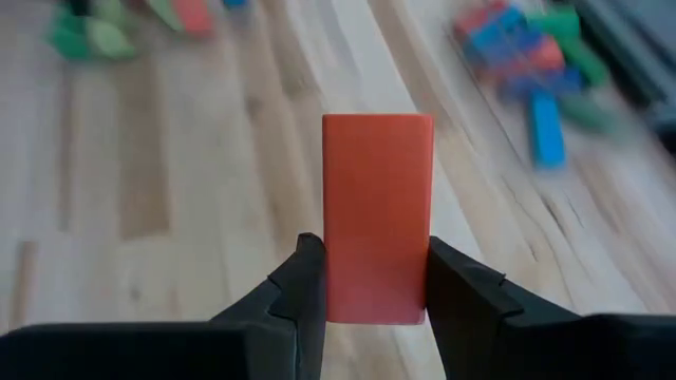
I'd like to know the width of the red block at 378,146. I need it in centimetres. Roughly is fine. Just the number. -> 3
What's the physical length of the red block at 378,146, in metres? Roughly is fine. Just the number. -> 0.06
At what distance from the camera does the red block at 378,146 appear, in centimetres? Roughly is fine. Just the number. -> 9
